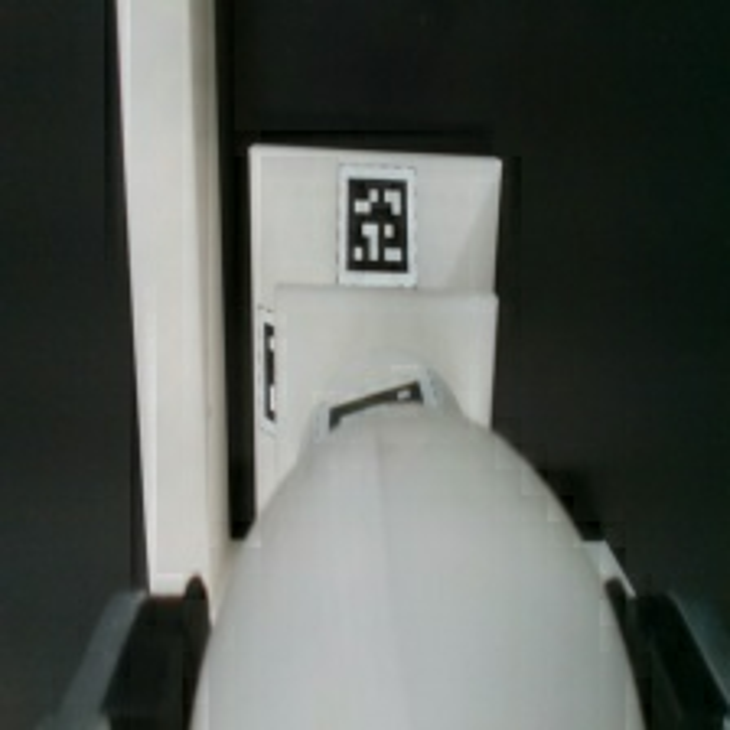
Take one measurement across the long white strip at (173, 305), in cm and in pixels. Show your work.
Real size ≈ 2.8 cm
Opposite edges: (132, 307), (220, 303)
Size in pixels = √((220 − 132)² + (307 − 303)²) = 88 px
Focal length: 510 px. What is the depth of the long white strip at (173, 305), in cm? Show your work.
Depth = focal length × real size ÷ size in pixels = 510 × 2.8 ÷ 88 = 16.2 cm
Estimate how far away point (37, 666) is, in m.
0.21
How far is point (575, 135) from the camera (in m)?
0.19
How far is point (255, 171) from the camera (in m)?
0.17
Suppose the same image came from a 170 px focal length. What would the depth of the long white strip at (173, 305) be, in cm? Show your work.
Depth = focal length × real size ÷ size in pixels = 170 × 2.8 ÷ 88 = 5.4 cm
